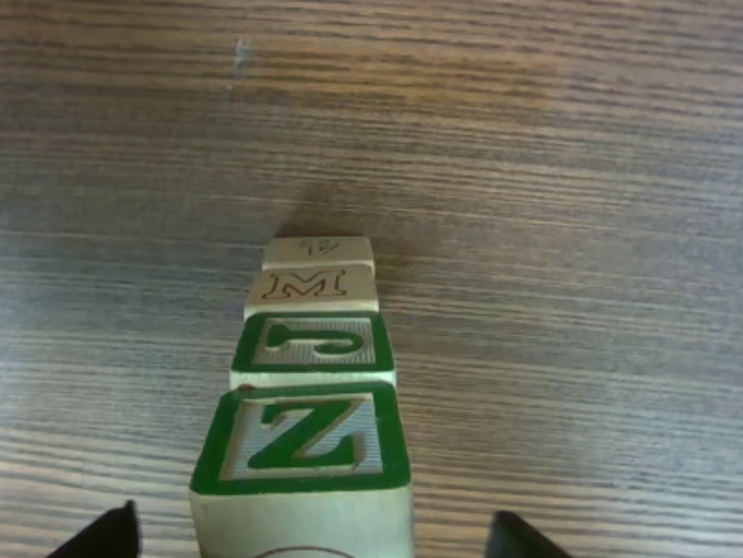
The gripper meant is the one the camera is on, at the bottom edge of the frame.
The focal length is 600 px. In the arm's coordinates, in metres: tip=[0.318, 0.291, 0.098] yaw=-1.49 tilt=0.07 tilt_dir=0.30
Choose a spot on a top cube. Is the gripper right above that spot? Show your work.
Top cube: pixel (315, 250)
Spot straight below the gripper: (310, 540)
Gap right in the image ≈ -0.001 m
Gap up in the image ≈ 0.024 m
Image right, in the arm's axes = (cos(yaw), sin(yaw)) = (cos(-1.49), sin(-1.49)) = (0.081, -0.997)
Image up, in the arm's axes = (-sin(yaw), cos(yaw)) = (0.997, 0.081)
Move = gap right · image right + gap up · image up = -0.001 · (0.081, -0.997) + 0.024 · (0.997, 0.081) = (0.024, 0.003) m
New position = tip + move = (0.318, 0.291) + (0.024, 0.003) = (0.342, 0.294) m
Length of the move = √(0.024² + 0.003²) = 0.024 m
Lined up (within 0.02 m)? 0.024 ≥ 0.02, so no
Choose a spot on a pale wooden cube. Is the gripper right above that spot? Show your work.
Pale wooden cube: pixel (300, 481)
Spot straight below the gripper: (310, 540)
Gap right in the image ≈ -0.001 m
Gap up in the image ≈ 0.017 m
Image right, in the arm's axes = (cos(yaw), sin(yaw)) = (cos(-1.49), sin(-1.49)) = (0.081, -0.997)
Image up, in the arm's axes = (-sin(yaw), cos(yaw)) = (0.997, 0.081)
Move = gap right · image right + gap up · image up = -0.001 · (0.081, -0.997) + 0.017 · (0.997, 0.081) = (0.017, 0.002) m
New position = tip + move = (0.318, 0.291) + (0.017, 0.002) = (0.335, 0.293) m
Length of the move = √(0.017² + 0.002²) = 0.017 m
Lined up (within 0.02 m)? 0.017 < 0.02, so yes
